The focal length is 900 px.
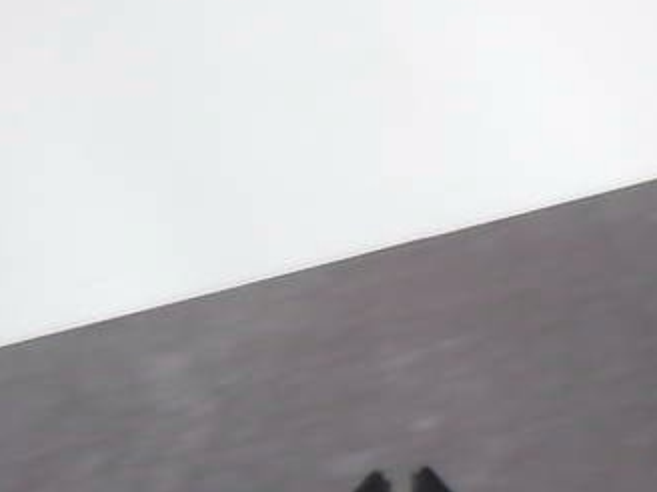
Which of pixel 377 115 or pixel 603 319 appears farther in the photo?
pixel 377 115

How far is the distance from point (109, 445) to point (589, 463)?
31.8 cm

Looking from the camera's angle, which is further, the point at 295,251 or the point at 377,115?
the point at 295,251

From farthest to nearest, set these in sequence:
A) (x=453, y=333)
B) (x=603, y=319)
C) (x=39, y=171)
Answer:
(x=39, y=171)
(x=453, y=333)
(x=603, y=319)

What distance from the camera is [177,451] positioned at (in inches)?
22.02

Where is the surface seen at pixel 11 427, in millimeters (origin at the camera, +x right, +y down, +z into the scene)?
(-228, 131, 667)

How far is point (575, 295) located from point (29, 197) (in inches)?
17.72

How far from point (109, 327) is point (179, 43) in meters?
0.256

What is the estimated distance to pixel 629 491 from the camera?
39.9cm

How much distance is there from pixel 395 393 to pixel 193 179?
29.1cm

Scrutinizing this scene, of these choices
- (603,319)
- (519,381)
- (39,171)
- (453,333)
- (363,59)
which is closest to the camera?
(519,381)

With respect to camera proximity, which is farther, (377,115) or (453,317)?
(377,115)

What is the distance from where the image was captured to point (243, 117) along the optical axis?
2.366 feet

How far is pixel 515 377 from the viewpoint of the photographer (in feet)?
1.697

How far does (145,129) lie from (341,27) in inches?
6.94

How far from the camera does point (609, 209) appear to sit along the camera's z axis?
69.9 centimetres

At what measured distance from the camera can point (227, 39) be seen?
697 millimetres

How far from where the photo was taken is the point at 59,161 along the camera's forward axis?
0.749m

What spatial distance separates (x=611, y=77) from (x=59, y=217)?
0.459 m

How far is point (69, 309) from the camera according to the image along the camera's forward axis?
807 millimetres

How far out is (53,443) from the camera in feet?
2.042

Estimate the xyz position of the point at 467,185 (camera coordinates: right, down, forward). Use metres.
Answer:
(0.113, -0.050, 0.731)

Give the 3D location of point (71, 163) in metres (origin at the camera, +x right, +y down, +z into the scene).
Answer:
(-0.206, -0.066, 0.749)
